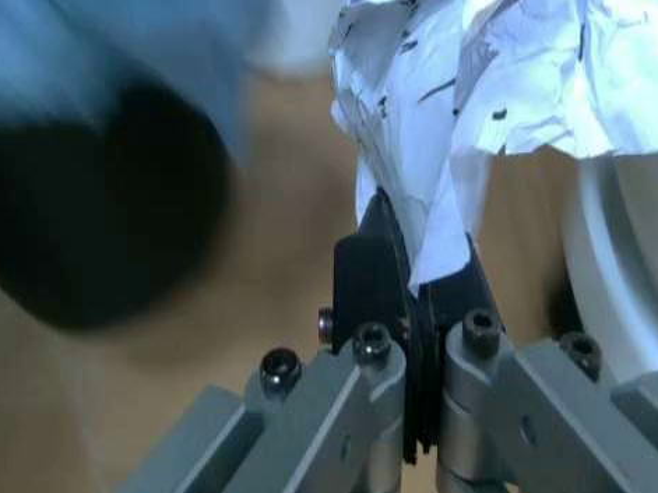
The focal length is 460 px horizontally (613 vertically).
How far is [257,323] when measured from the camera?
311mm

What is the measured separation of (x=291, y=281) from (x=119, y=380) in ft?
0.403

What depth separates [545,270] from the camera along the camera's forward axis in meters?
0.301

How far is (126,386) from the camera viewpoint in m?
0.302

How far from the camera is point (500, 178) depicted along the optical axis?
341 millimetres

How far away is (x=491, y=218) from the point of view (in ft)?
1.065

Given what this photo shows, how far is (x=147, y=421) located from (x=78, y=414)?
48 millimetres

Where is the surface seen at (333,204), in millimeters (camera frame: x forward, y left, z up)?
(351, -3, 25)

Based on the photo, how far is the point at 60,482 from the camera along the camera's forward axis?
28.0 cm

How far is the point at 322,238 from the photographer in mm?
337

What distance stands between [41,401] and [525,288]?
32.7cm

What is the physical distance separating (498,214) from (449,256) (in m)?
0.234

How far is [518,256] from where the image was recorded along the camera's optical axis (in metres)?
0.307

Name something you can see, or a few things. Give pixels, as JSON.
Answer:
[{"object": "crumpled white paper", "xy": [560, 31]}]

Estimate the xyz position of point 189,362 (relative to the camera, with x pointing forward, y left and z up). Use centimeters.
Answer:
(30.4, 9.2, -5.7)
